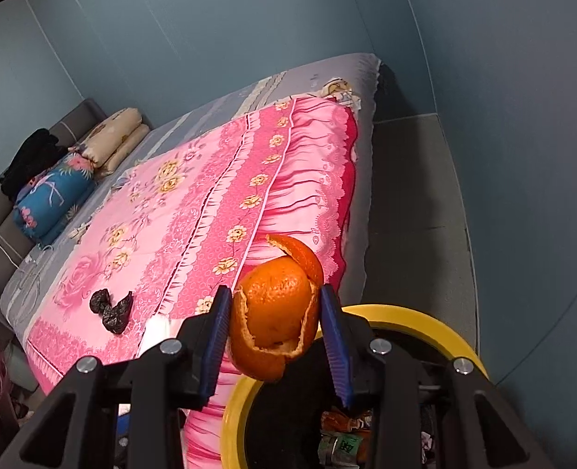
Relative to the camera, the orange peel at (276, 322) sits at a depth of 0.114 m.
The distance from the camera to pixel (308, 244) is 0.498 m.
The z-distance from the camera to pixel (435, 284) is 0.816 m.
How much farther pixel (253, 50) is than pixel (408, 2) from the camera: 0.451 m.
